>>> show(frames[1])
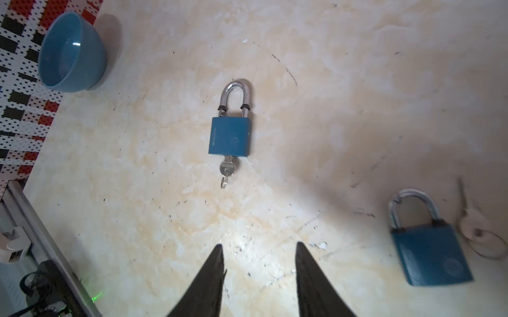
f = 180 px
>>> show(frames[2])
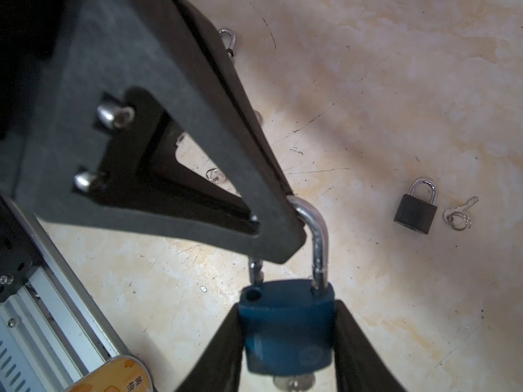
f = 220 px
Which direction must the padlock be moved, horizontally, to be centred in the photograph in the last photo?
left

